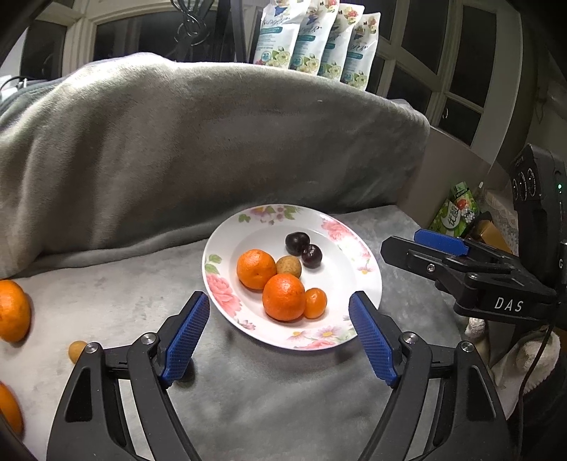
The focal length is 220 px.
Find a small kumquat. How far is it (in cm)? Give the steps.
Location: (315, 303)
Endpoints: (314, 319), (316, 287)
Span in the image = sqrt((316 - 314)^2 + (319 - 287)^2) = 32 px
True span ≈ 2.9 cm
Distance from the camera = focal length * true span / span in the image = 220 * 2.9 / 32 = 19.9 cm
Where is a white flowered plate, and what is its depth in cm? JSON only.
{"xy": [340, 227], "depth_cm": 26.0}
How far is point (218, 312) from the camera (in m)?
0.18
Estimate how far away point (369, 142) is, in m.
0.27
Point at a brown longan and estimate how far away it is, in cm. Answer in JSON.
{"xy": [289, 266], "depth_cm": 20.4}
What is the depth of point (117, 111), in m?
0.12
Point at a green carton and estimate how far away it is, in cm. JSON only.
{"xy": [457, 209], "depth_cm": 51.7}
